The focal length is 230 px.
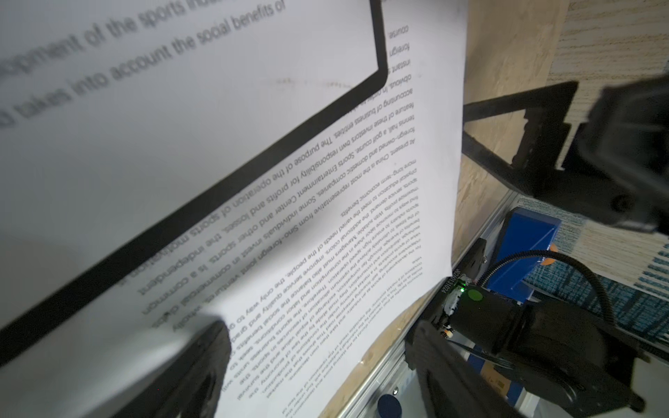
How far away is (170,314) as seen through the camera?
0.07 metres

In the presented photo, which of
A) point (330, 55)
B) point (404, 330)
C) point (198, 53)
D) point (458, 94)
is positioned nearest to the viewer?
point (198, 53)

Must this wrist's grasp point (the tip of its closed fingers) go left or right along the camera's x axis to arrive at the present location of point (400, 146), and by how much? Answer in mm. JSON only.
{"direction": "right", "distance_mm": 41}

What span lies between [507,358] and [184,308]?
0.32m

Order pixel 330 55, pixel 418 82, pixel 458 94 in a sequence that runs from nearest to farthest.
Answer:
pixel 330 55 < pixel 418 82 < pixel 458 94

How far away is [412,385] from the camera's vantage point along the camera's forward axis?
0.30 meters

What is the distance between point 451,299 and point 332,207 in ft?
0.87

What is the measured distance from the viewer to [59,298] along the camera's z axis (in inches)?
2.18

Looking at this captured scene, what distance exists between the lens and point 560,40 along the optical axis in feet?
1.08

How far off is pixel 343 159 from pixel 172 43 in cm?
6.6

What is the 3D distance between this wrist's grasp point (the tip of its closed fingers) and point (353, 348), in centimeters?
9.0

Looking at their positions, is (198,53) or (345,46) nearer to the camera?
(198,53)

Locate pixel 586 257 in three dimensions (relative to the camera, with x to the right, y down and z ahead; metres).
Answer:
(0.499, 0.096, 0.443)

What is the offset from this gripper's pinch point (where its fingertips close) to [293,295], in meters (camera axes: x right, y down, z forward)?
(-0.014, -0.011, 0.014)

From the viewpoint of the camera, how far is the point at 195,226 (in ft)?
0.23

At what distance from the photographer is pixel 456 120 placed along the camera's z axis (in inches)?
5.95

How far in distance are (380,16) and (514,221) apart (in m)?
0.47

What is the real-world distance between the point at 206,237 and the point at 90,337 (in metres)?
0.04

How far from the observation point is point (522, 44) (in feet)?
0.71

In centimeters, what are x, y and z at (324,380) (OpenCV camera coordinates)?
(0.0, 11.1, 15.6)

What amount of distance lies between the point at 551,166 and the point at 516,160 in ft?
0.08

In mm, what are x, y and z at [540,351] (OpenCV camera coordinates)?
(209, 134, 225)

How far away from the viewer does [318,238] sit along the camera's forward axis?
107mm

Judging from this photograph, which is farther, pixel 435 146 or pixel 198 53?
pixel 435 146

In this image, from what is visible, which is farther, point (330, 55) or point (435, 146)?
point (435, 146)

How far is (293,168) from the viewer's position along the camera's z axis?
0.280 ft

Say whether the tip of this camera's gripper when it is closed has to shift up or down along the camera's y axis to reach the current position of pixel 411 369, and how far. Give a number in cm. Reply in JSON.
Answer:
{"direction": "down", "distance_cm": 13.8}
